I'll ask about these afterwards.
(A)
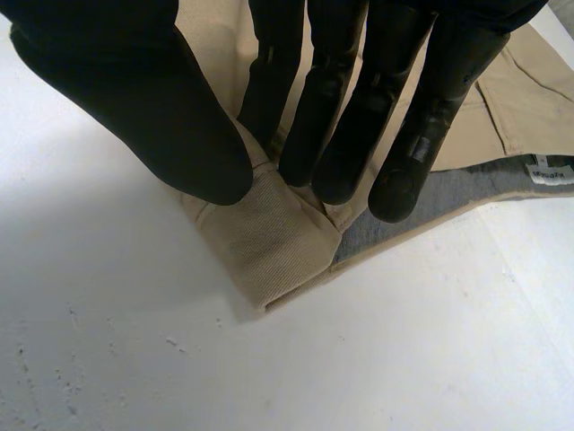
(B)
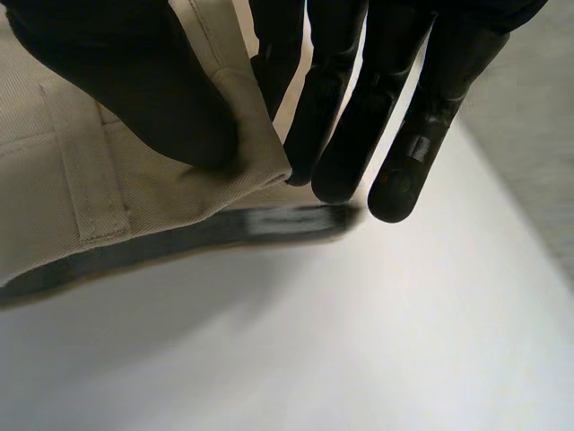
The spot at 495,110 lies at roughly 24.2 inches from the camera.
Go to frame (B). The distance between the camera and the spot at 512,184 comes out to 23.6 inches.
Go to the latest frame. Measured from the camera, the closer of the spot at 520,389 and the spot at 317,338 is the spot at 317,338.
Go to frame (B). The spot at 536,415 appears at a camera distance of 12.6 inches.
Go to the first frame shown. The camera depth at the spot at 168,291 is 4.7 inches.
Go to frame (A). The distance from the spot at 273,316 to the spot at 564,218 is 11.0 inches.
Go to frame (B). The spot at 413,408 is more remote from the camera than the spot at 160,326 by 2.8 inches.
